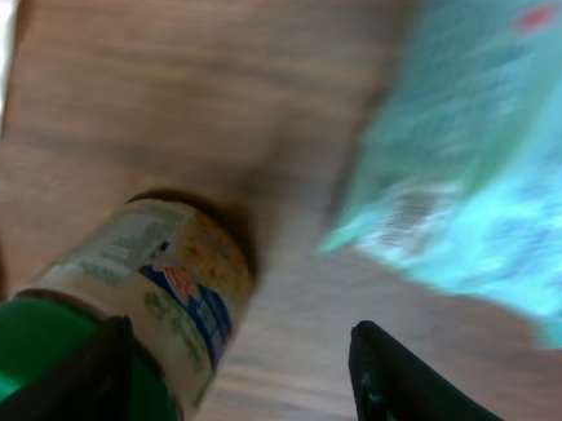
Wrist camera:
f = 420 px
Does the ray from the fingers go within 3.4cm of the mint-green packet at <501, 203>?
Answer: no
